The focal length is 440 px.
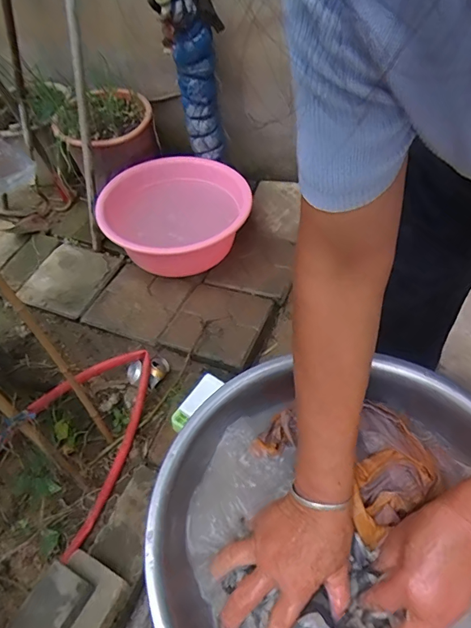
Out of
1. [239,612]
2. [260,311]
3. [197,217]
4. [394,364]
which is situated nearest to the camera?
[239,612]

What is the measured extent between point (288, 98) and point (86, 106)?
0.633m

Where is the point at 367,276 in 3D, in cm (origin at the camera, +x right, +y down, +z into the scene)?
(10.9, -3.1, 36.3)

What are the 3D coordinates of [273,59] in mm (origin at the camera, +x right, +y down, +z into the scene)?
(113, -768, 1326)

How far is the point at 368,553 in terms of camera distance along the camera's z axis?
41.8 centimetres

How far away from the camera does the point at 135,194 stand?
4.450ft

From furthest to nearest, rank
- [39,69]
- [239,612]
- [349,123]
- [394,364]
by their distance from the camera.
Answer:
[39,69] > [394,364] > [239,612] > [349,123]

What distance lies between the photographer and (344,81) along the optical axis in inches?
9.97

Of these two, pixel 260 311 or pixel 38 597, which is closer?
pixel 38 597

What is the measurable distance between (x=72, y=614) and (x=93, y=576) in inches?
2.63

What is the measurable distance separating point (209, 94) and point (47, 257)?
2.316ft

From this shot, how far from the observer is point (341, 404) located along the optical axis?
0.384 metres

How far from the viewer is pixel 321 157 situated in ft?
1.002

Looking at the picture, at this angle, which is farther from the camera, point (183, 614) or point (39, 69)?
point (39, 69)

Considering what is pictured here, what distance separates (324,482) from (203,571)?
6.08 inches

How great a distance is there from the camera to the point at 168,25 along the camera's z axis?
1.131 m

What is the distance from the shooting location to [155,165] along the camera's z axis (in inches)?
56.82

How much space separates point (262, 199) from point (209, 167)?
0.684ft

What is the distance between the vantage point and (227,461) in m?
0.484

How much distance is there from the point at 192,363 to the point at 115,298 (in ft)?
1.134

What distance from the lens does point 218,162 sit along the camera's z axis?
4.765ft

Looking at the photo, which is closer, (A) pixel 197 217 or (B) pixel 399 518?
(B) pixel 399 518

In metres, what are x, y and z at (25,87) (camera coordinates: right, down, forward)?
(-0.675, -0.726, 1.413)
